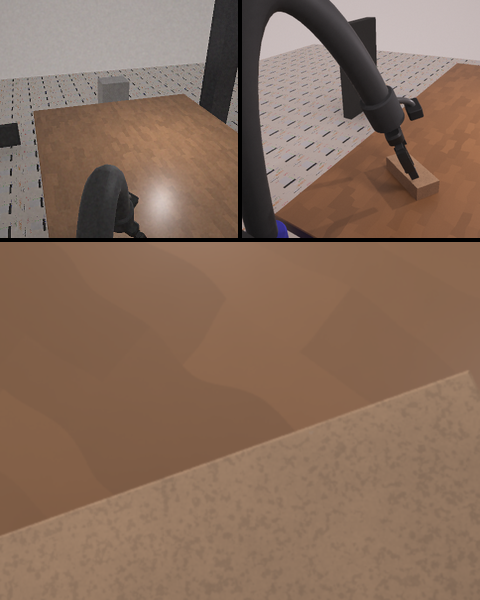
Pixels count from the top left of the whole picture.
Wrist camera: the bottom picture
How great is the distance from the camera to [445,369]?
199mm

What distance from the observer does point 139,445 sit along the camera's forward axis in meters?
0.204

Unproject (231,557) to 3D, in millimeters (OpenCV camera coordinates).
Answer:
(-2, 33, 155)

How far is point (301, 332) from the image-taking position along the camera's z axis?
0.681 feet

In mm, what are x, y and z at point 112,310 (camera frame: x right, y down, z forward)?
(-44, -38, 218)

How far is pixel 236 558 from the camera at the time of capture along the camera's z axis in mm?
155

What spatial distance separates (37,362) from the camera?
0.217m

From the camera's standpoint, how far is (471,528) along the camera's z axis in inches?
5.93

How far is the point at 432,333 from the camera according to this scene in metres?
0.202

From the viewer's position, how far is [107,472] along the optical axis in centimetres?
20.3

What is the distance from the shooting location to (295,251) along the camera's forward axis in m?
0.215
